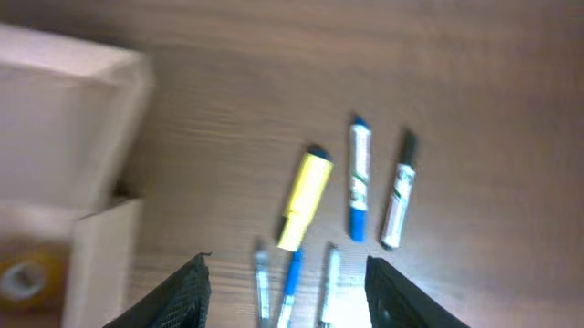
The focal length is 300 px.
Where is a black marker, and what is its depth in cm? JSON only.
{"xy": [400, 189], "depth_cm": 34.3}
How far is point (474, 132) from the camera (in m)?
0.37
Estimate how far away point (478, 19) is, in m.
0.36
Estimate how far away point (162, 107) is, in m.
0.32
